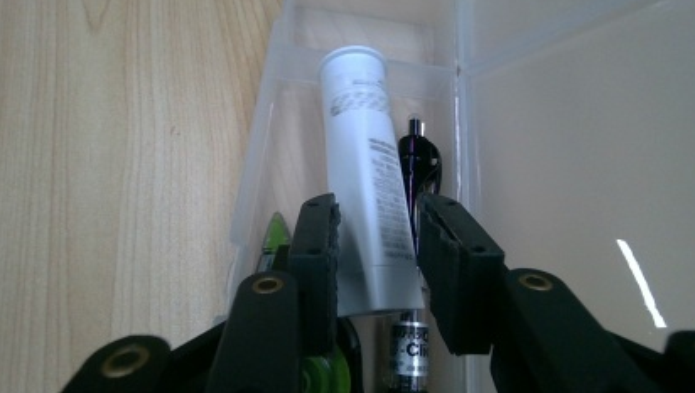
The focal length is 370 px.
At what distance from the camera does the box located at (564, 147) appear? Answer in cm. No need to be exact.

roughly 15 cm

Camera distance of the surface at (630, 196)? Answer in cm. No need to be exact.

roughly 15 cm

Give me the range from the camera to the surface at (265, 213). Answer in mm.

roughly 132 mm

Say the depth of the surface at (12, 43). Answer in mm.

roughly 144 mm

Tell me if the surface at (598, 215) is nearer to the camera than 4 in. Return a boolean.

false

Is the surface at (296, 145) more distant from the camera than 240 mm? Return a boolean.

false

